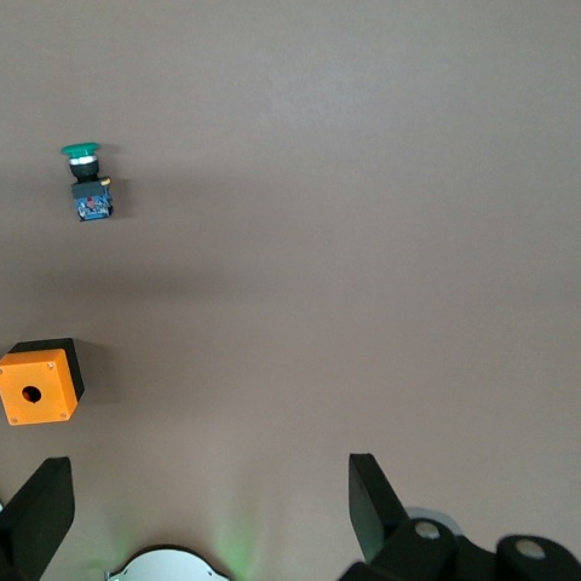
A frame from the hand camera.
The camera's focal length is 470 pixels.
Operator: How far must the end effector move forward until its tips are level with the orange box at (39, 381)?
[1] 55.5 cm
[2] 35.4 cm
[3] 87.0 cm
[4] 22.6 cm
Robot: [2] 35.4 cm
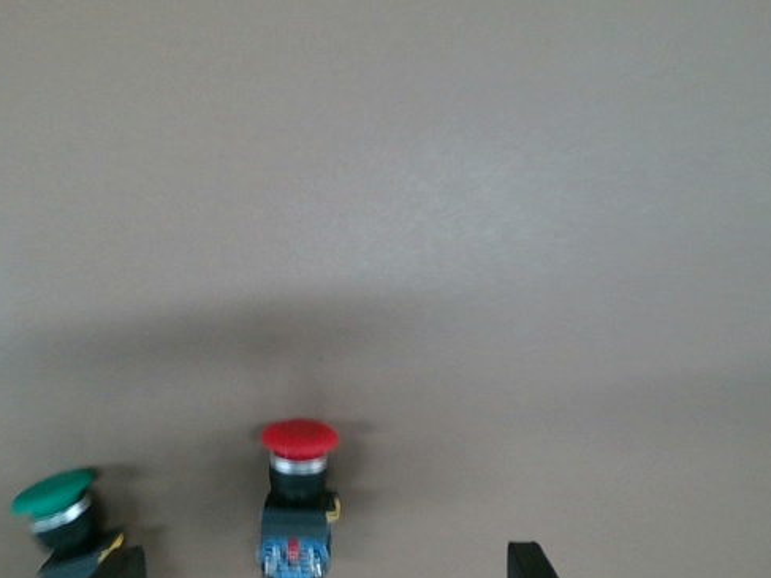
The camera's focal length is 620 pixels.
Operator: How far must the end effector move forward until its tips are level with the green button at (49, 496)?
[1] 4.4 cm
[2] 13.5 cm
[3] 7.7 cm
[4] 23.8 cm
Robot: [2] 13.5 cm
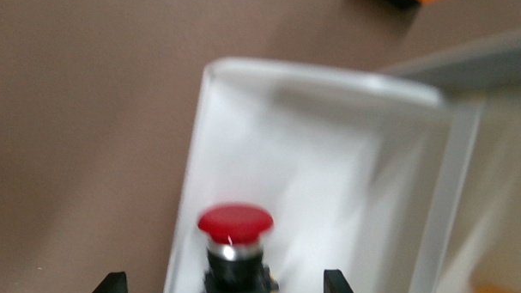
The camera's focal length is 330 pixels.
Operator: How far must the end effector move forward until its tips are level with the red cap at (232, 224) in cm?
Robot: 1.0 cm.
